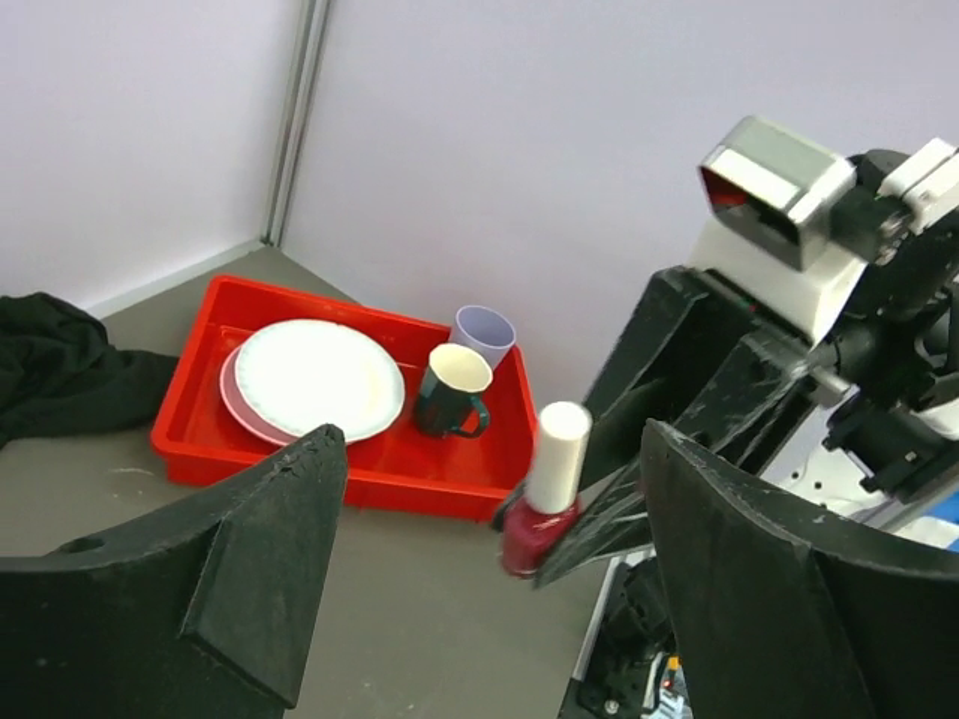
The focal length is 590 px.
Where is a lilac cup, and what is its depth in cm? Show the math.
Position in the image: (481, 328)
Opposite edges: (456, 315), (508, 348)
Size in the image = √((508 - 456)² + (348 - 315)²) = 62 px
Real size ≈ 8.5 cm
Distance = focal length × real size / size in the image = 590 × 8.5 / 62 = 80.9 cm
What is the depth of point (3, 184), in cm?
57.0
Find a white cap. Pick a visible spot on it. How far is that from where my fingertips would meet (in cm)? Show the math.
Where the fingertips would meet: pixel (491, 435), depth ≈ 14.9 cm
White cap: pixel (550, 490), depth ≈ 19.8 cm
Ahead = object depth - fingertip depth = 19.8 - 14.9 = 4.9 cm
Right of the fingertips ≈ 2.0 cm
Down from the fingertips ≈ 2.5 cm
Total distance = √(ahead² + right² + down²) = √(4.9² + 2.0² + 2.5²) = 5.9 cm
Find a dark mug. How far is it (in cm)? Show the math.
Position in the image: (457, 375)
Opposite edges: (450, 433), (456, 344)
Size in the image = √((456 - 450)² + (433 - 344)²) = 89 px
Real size ≈ 11.5 cm
Distance = focal length × real size / size in the image = 590 × 11.5 / 89 = 76.2 cm
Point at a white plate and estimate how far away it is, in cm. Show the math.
Position in the image: (307, 373)
Opposite edges: (236, 370), (403, 389)
Size in the image = √((403 - 236)² + (389 - 370)²) = 168 px
Real size ≈ 20.5 cm
Distance = focal length × real size / size in the image = 590 × 20.5 / 168 = 72.0 cm
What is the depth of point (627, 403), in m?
0.230
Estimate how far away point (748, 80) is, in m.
0.637
